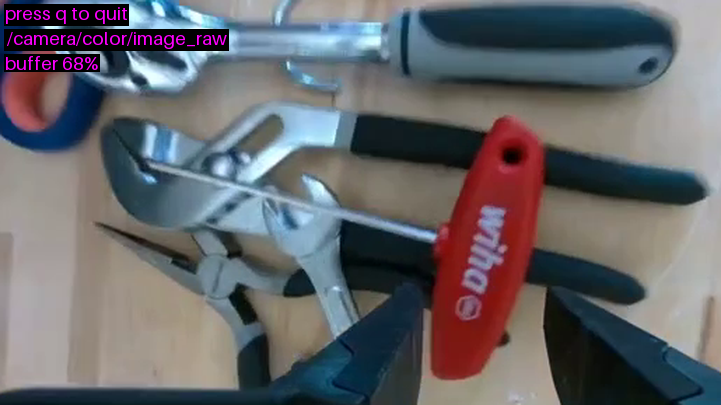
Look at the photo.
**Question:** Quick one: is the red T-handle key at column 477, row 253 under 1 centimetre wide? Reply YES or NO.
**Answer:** NO.

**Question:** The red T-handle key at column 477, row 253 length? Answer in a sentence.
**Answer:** I make the red T-handle key at column 477, row 253 about 7.8 centimetres.

